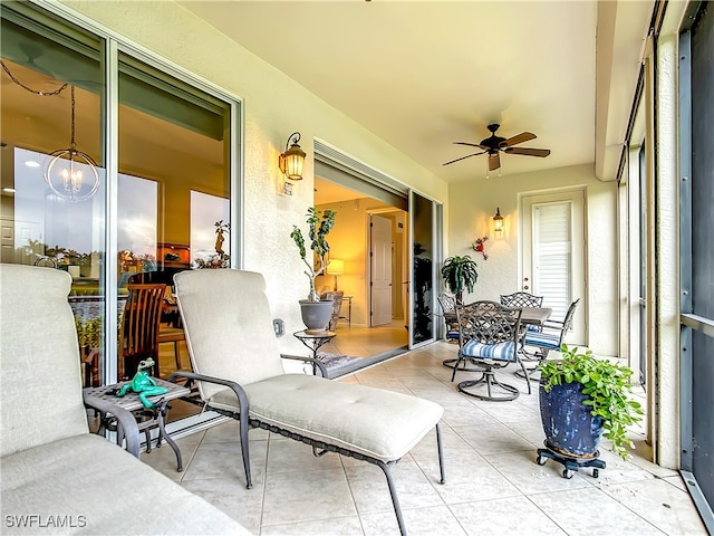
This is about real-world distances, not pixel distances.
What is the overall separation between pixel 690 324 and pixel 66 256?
11.4 feet

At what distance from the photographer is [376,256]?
7.90 metres

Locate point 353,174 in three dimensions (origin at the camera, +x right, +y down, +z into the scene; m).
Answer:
(-0.05, -1.12, 4.37)

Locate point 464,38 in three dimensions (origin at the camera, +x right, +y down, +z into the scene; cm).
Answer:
(79, -169, 267)

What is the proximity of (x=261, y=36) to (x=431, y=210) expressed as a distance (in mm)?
4004

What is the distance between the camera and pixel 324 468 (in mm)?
2006

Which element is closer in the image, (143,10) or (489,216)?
(143,10)

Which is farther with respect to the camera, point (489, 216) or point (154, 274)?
point (489, 216)

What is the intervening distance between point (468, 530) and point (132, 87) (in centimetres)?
302

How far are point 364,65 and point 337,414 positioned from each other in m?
2.73

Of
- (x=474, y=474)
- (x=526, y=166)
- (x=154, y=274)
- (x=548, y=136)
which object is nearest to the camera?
(x=474, y=474)

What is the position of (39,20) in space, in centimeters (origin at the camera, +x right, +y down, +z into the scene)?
(-167, -130, 190)

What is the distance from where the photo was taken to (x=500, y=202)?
20.4 feet

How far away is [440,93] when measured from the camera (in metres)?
3.45

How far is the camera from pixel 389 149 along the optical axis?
4.85 meters

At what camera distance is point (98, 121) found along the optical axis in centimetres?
212

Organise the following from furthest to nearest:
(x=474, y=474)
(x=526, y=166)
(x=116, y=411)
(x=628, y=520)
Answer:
(x=526, y=166) → (x=474, y=474) → (x=628, y=520) → (x=116, y=411)

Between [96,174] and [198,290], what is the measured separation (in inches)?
36.3

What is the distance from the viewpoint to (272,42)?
2.77 m

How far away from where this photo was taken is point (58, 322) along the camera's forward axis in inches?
54.4

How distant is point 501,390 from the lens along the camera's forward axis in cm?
347

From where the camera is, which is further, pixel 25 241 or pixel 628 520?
pixel 25 241

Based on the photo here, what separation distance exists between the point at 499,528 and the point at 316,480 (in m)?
0.89
